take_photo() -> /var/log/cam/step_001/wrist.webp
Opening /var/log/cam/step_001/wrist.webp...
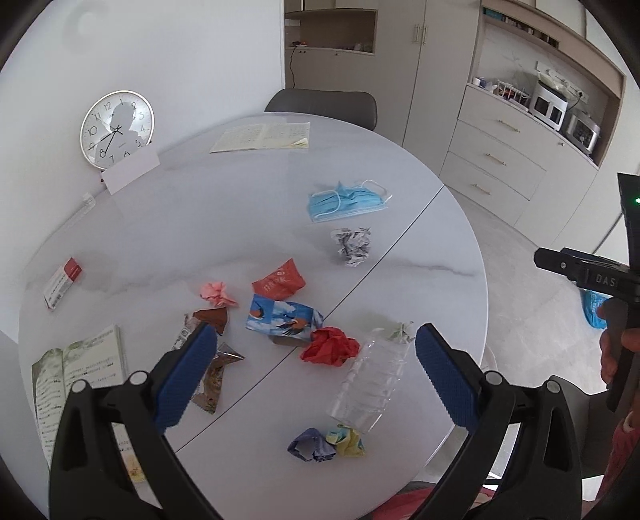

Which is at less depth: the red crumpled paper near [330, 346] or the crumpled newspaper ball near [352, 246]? the red crumpled paper
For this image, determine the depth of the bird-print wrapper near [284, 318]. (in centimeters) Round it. around 31 cm
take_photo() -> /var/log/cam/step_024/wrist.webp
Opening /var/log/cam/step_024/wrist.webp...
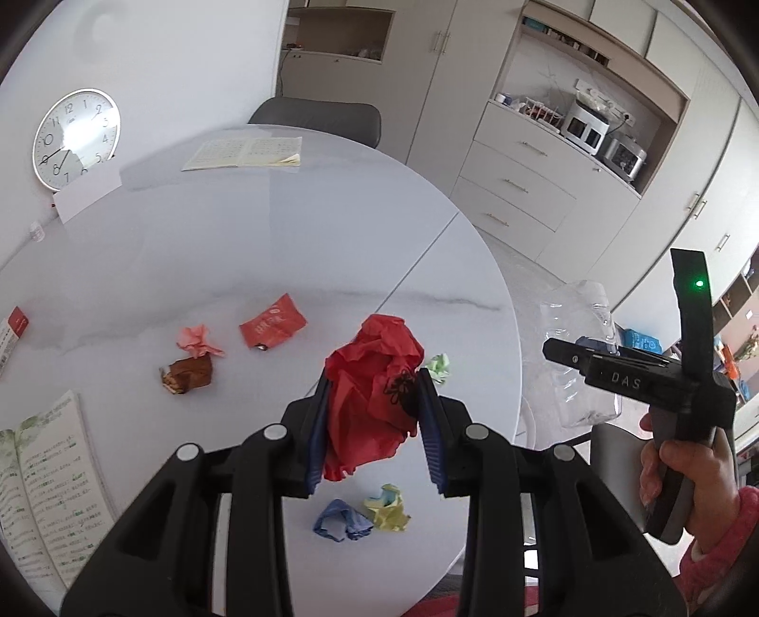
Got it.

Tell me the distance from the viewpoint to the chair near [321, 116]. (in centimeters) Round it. around 83 cm
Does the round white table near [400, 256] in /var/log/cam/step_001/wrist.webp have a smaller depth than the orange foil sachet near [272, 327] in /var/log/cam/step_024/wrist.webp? nope
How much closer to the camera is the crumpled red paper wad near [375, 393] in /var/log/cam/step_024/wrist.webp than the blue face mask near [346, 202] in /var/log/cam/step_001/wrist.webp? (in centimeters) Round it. 36 cm
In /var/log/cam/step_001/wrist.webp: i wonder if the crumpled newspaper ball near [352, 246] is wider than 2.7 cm yep
